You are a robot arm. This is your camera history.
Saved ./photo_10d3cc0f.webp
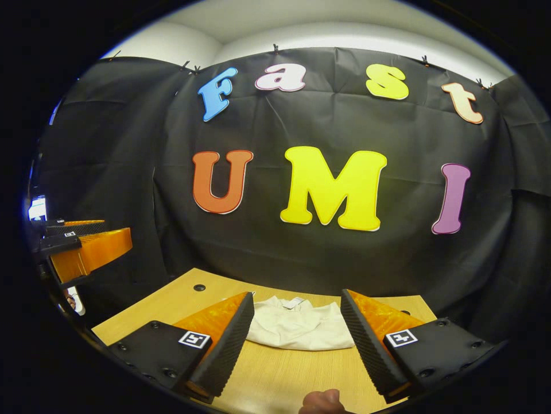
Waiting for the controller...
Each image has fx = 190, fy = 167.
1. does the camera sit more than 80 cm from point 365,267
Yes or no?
No
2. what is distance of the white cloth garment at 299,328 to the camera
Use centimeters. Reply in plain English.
Maybe 46.9 cm.
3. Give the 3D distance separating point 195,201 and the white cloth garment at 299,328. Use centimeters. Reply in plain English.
Straight line: 74.7 cm.
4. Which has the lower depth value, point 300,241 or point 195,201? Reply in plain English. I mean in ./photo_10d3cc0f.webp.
Point 300,241 is closer.
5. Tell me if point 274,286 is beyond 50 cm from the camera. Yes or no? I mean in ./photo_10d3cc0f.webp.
Yes
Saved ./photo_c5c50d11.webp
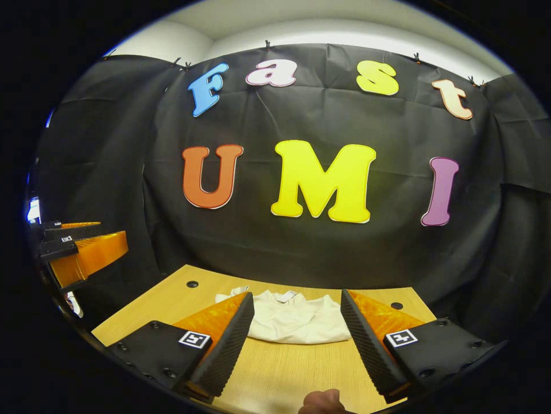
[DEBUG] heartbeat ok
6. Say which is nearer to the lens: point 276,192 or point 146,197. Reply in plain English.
Point 276,192 is nearer.
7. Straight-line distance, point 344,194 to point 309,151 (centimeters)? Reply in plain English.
Estimated: 22.7 cm.
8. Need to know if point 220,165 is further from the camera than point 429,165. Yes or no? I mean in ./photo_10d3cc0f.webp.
Yes
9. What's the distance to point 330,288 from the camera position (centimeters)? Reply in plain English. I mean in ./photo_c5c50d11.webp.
Depth: 70.2 cm.
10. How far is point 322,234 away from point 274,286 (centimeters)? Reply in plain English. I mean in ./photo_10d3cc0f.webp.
~34.1 cm
